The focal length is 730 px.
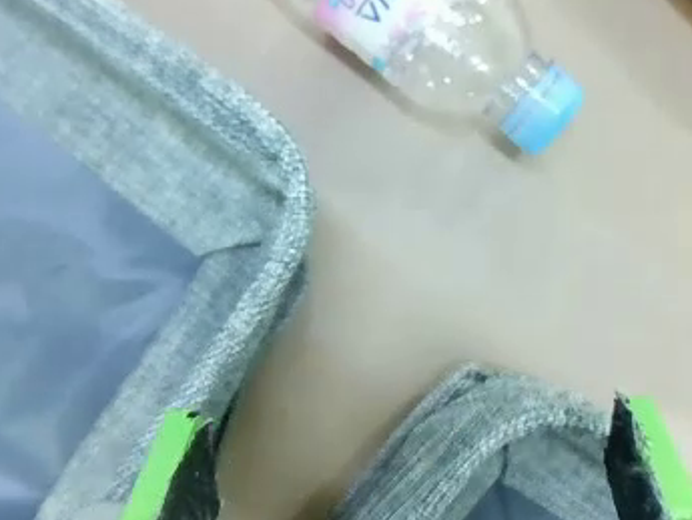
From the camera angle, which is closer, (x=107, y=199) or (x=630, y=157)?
(x=107, y=199)

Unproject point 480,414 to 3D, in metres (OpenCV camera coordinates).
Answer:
(0.035, 0.041, 0.188)

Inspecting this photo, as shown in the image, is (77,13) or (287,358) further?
(287,358)

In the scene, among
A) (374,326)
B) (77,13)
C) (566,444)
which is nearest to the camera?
(77,13)

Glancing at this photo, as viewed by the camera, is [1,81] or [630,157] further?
[630,157]

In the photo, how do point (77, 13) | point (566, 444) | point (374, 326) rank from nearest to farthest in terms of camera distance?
point (77, 13) → point (566, 444) → point (374, 326)

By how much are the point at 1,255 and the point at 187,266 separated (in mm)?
74

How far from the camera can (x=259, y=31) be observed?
0.915 feet

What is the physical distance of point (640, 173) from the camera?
0.285 meters

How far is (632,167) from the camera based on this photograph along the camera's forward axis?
0.285m

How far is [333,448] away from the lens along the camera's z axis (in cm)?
26.8

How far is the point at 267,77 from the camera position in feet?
0.911

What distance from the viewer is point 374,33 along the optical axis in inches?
9.95

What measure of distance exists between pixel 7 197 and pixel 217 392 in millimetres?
143

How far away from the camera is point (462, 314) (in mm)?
276

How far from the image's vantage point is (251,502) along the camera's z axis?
10.40 inches

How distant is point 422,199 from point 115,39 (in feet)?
0.443

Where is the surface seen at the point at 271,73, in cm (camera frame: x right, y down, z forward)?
(-3.0, -7.3, 27.8)

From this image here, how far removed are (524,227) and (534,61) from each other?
67 millimetres

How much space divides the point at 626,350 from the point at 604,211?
57 mm

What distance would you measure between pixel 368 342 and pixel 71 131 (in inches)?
5.42

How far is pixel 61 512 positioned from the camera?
0.807 ft

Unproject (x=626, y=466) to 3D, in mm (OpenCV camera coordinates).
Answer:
(51, 38, 122)
